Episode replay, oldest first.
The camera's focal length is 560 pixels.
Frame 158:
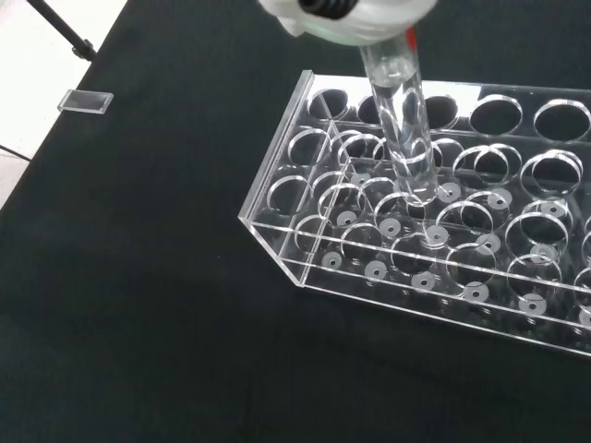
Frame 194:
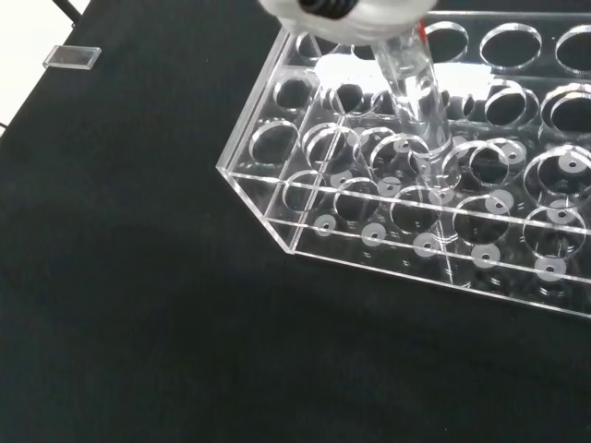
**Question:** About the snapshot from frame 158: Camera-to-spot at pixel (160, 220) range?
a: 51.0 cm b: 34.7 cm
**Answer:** b

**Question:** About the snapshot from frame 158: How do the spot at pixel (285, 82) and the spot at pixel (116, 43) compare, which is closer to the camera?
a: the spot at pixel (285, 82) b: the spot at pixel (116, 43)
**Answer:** a

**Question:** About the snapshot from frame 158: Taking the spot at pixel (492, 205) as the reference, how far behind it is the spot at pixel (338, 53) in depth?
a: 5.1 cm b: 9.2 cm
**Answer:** b

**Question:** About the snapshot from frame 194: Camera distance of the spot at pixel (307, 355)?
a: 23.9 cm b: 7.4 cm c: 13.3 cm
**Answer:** a

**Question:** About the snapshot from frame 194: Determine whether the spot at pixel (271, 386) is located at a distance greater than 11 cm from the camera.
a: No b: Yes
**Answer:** b

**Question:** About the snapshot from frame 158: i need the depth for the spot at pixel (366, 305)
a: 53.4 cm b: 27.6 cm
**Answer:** b

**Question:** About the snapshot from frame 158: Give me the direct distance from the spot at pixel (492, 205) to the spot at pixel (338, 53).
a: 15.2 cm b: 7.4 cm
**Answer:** a

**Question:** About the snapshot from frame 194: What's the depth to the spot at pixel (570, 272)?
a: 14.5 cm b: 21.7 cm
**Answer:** b

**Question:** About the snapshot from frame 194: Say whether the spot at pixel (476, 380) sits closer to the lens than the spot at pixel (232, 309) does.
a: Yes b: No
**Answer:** a

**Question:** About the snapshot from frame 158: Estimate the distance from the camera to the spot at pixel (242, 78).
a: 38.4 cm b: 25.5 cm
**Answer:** a

